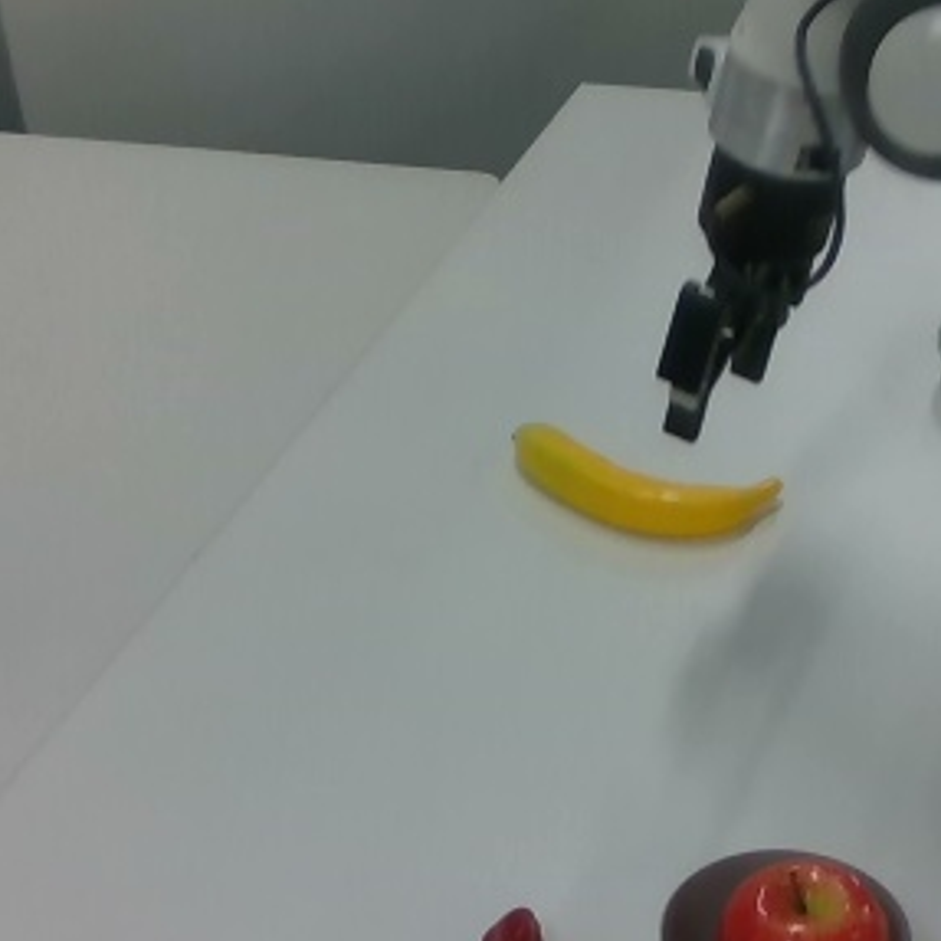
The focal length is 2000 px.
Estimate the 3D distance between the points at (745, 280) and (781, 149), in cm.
8.3
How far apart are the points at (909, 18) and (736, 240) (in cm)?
20.6
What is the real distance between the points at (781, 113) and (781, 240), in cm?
7.6
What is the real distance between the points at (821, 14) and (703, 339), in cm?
18.3
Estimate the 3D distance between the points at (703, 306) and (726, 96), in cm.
11.1
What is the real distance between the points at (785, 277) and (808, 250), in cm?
4.2
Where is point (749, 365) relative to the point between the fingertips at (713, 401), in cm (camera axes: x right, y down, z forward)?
2.5, -2.5, 2.7
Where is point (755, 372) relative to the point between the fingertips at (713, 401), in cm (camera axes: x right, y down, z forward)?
2.9, -2.1, 2.6
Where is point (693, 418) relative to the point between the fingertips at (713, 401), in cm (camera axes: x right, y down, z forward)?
-1.7, 1.5, -4.6
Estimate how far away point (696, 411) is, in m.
1.153
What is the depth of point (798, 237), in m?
1.095
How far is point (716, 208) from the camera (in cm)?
110.2
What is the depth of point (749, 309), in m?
1.129
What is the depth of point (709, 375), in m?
1.130
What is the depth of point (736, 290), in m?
1.111
